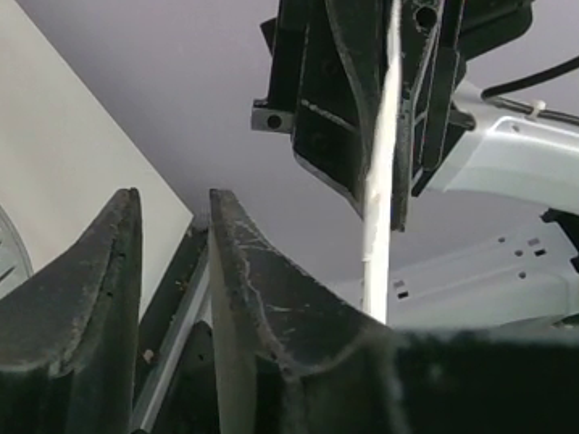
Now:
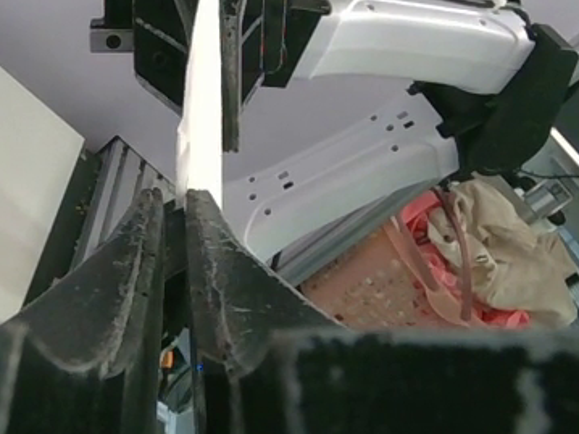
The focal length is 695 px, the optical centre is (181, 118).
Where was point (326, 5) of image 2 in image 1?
[471, 121]
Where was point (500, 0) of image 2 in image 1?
out of view
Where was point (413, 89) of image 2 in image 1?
[548, 217]
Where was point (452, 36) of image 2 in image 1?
out of view
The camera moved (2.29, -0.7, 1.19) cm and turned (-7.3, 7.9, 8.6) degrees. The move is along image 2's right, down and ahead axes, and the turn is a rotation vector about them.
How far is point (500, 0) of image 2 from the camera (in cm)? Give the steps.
In image 1: out of view, so can't triangulate
Depth: about 47.8 cm
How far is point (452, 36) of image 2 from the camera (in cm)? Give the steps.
In image 1: out of view, so can't triangulate
Depth: about 44.9 cm
